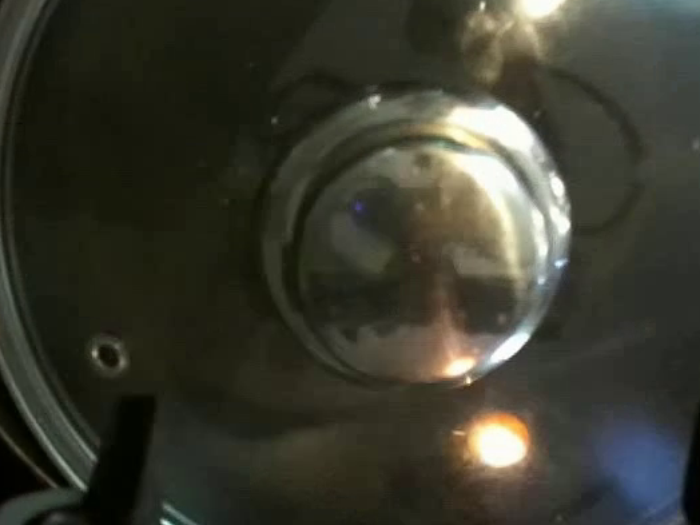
Relative to the camera, the spot at 86,122 is deeper than the spot at 128,502 by 7.4 cm.
Looking through the camera, the spot at 619,279 is about 21.5 cm away.
The distance between the lens and the spot at 620,185 is 20.9 cm.
In this image, the depth of the spot at 40,112 is roughly 19.3 cm.
The estimated depth of the spot at 509,299 from the camera is 20.6 cm.
The spot at 621,130 has a depth from the camera of 20.6 cm.
The estimated distance from the spot at 40,112 to the spot at 621,130 is 11.6 cm.
